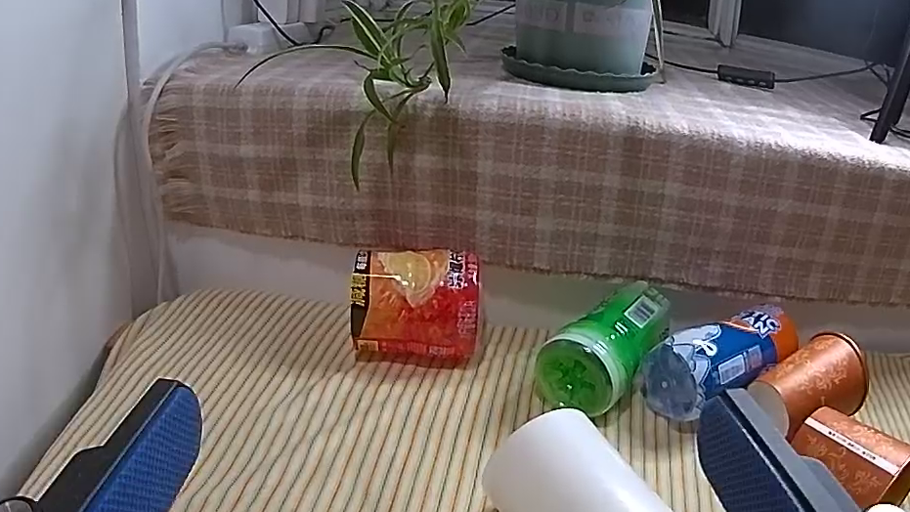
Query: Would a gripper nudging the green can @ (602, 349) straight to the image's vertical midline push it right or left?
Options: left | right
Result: left
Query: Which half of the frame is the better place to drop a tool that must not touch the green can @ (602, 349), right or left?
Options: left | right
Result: left
